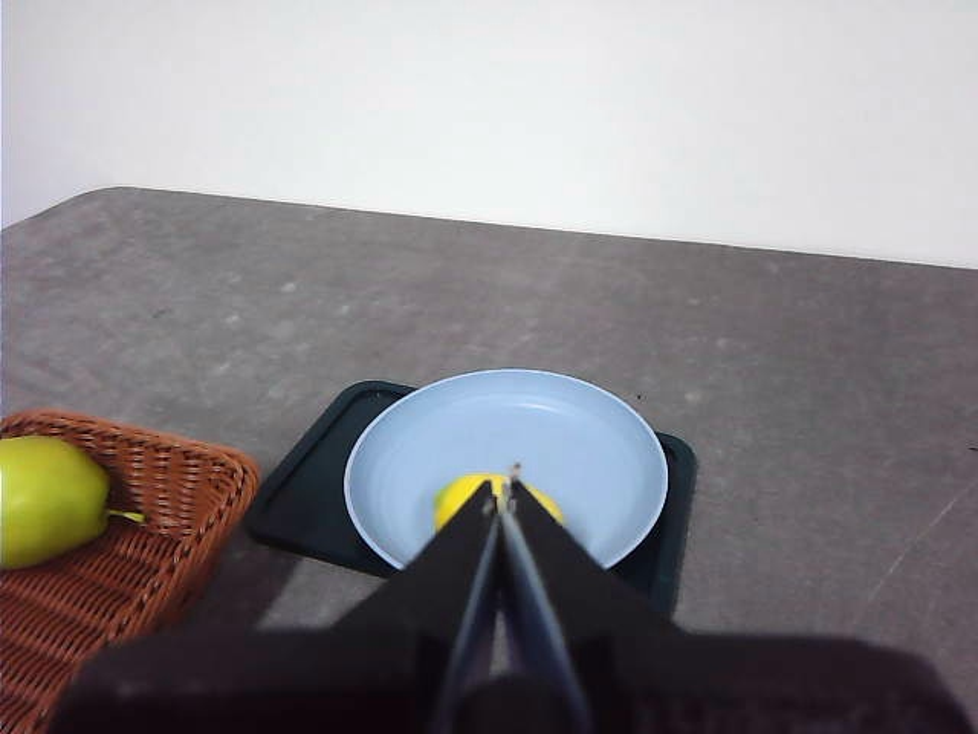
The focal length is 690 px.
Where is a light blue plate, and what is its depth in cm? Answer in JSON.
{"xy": [586, 450], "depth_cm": 46.4}
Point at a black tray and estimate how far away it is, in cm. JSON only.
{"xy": [297, 513], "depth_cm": 44.0}
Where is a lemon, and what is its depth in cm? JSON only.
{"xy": [446, 497], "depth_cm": 37.7}
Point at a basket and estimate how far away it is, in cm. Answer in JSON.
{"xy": [194, 497], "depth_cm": 40.9}
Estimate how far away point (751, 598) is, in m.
0.382
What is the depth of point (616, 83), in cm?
68.9
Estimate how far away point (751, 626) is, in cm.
36.8
